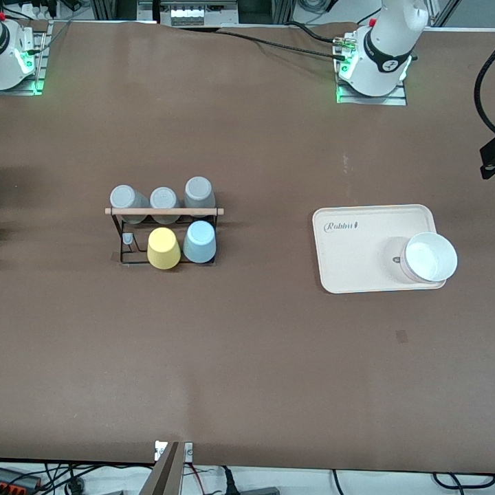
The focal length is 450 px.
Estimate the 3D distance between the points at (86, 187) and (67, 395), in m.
0.519
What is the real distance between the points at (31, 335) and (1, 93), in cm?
70.3
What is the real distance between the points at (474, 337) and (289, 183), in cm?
56.8
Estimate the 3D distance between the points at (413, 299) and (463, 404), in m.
0.249
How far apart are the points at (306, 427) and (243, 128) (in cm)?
77.2
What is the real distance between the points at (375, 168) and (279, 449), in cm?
74.6
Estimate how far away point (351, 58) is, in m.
1.253
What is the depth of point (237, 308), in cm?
106.8
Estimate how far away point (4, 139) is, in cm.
122.0
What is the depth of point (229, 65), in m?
1.285
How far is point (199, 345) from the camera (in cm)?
104.0
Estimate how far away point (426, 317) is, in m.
1.063
